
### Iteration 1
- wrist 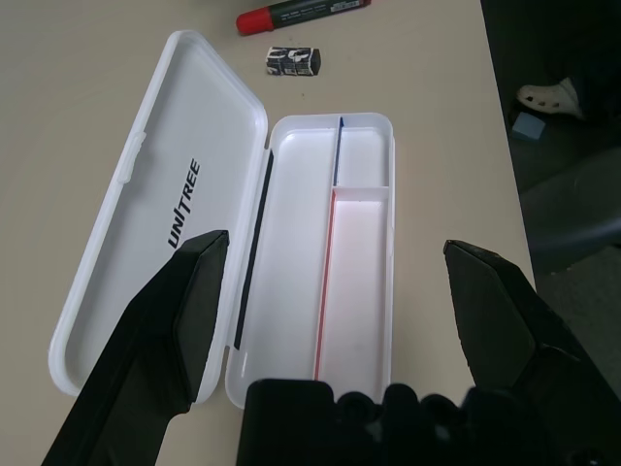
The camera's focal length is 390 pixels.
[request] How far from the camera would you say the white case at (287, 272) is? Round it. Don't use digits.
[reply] Twenty-four centimetres.

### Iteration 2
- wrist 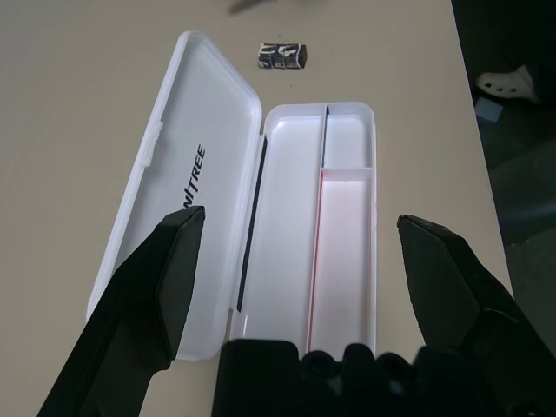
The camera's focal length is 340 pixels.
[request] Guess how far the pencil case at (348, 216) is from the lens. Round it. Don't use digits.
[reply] Twenty-four centimetres.
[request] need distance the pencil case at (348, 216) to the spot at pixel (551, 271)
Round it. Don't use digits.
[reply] Ninety-two centimetres.
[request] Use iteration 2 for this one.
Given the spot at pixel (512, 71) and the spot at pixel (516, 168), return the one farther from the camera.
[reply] The spot at pixel (512, 71).
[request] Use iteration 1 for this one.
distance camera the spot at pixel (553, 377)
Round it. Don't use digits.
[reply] Seven centimetres.
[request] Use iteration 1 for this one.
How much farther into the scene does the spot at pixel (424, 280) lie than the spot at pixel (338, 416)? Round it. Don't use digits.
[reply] Sixteen centimetres.
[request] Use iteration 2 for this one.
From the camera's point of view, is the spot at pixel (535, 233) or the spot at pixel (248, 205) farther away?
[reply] The spot at pixel (535, 233).
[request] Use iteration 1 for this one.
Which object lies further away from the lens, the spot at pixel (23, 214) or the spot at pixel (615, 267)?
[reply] The spot at pixel (615, 267).
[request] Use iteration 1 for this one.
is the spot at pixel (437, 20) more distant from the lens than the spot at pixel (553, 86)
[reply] No.
